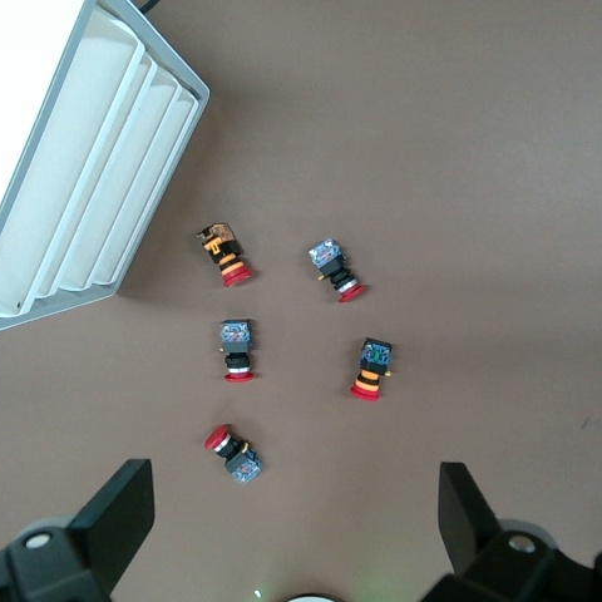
Operator: Is the white rack located at x=60, y=190 still farther away than 0.3 m along the line the tool tip is pointing? Answer in JSON.
Robot: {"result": false}
Operator: Sideways adjustment for the white rack located at x=60, y=190, in meters? Answer in JSON. Positive means right.
Robot: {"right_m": -0.20}
Operator: How far do you have to raise or lower the gripper, in its own frame, to point straight at the white rack located at x=60, y=190, in meters? Answer in JSON. Positive means down.
Robot: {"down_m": -0.14}
